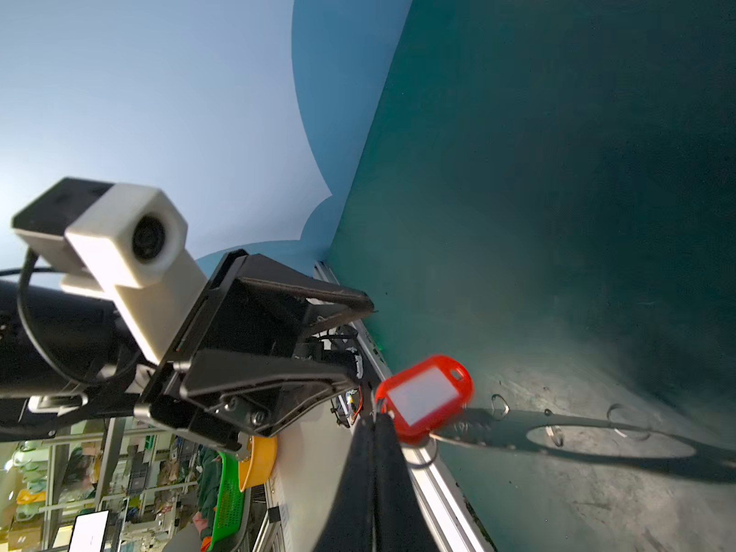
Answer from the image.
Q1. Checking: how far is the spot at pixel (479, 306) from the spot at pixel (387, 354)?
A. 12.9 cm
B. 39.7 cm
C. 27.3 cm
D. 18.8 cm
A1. D

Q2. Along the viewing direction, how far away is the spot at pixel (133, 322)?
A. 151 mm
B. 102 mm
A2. A

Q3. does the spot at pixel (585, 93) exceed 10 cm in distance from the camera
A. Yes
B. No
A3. A

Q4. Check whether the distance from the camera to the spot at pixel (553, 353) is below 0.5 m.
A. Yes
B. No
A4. A

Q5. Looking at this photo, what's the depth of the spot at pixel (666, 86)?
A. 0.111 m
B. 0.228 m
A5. B

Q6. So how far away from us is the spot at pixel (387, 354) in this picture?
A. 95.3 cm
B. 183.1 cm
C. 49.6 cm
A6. C

